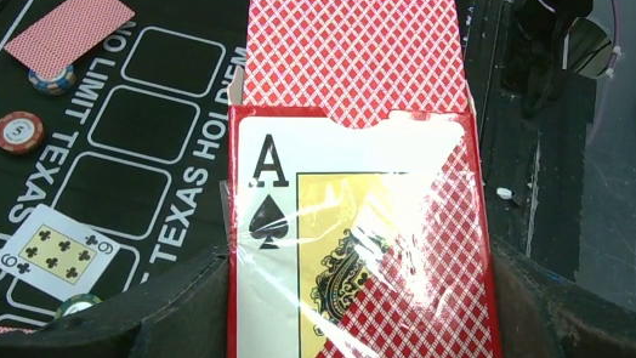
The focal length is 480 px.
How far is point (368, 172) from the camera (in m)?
0.119
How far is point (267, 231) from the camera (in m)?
0.111
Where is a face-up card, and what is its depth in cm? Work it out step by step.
Position in the image: (55, 254)
Opposite edges: (38, 288), (73, 221)
Apparent size = √((73 - 38)² + (288 - 221)²) = 76 px
Physical size ≈ 6.3 cm
Distance from the camera = focal length × physical size / apparent size = 480 × 6.3 / 76 = 39.8 cm
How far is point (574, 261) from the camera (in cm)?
48.4
